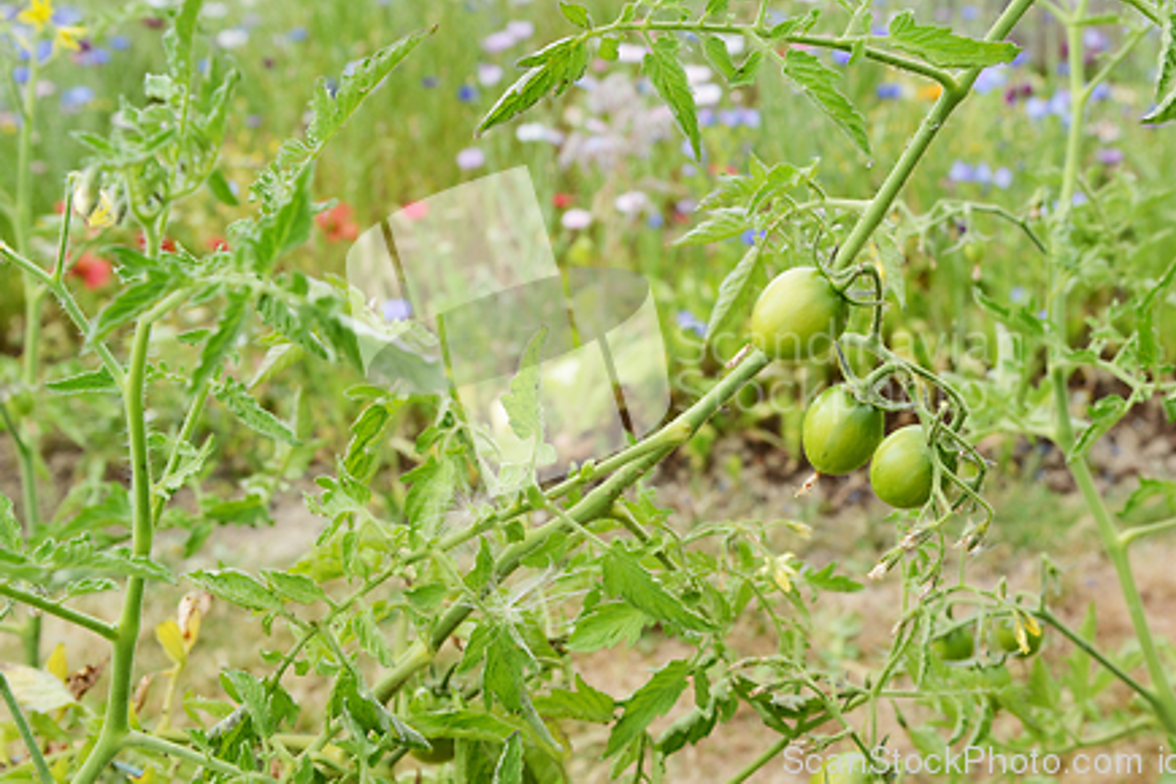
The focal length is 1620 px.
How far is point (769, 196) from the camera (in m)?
0.614
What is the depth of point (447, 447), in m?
0.645
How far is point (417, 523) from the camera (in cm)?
63.3
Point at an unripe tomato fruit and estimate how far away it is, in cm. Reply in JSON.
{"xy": [798, 314], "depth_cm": 59.3}
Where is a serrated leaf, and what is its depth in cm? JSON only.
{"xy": [331, 117], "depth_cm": 56.8}
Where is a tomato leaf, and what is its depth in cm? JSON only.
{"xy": [947, 44], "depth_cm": 56.3}
